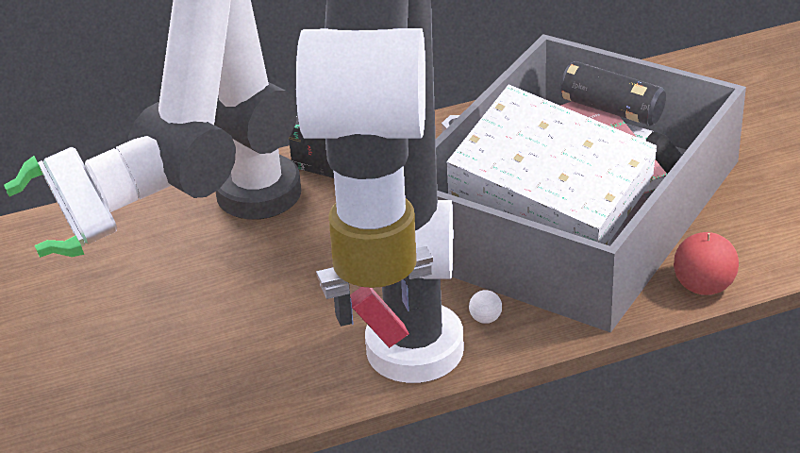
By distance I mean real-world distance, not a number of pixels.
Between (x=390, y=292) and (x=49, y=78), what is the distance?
2415 millimetres

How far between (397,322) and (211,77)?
55.3 cm

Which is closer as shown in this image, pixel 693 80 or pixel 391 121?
pixel 391 121

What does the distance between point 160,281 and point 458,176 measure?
0.400 meters

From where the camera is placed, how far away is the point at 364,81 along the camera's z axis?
3.818 ft

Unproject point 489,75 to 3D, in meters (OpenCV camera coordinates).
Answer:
(0.225, -0.380, 3.800)

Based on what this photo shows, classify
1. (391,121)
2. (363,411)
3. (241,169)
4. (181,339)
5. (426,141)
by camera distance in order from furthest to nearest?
(241,169) → (181,339) → (363,411) → (426,141) → (391,121)

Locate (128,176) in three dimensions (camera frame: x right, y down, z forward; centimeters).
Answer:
(-31.5, -5.9, 175.1)

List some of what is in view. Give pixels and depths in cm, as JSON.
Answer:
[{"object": "block", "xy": [378, 316], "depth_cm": 133.4}, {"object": "box", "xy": [552, 166], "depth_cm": 183.9}]

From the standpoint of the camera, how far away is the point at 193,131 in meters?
1.753

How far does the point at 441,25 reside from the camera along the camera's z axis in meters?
4.011

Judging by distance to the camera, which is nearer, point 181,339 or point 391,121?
point 391,121

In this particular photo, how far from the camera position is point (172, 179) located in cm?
176.4

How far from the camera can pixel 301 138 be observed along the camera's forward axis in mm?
2056

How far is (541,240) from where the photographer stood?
1.771m

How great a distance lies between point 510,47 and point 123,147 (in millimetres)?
2254

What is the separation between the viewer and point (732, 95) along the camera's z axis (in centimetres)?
196.9

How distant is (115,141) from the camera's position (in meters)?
3.649
